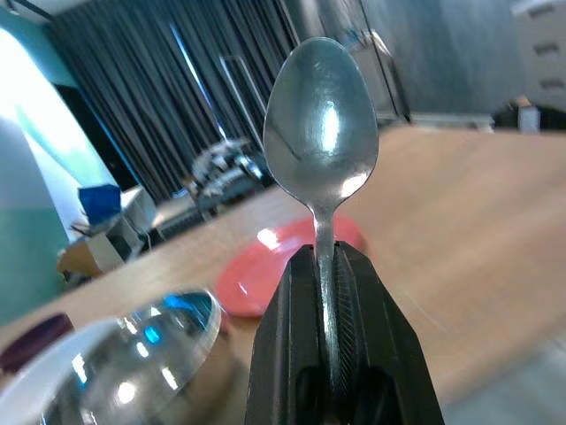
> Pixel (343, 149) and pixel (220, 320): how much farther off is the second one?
17.6 centimetres
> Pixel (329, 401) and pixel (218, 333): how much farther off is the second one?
21.9 centimetres
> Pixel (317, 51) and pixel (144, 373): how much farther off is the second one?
17.1 centimetres
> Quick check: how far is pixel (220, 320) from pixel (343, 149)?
22.1 centimetres
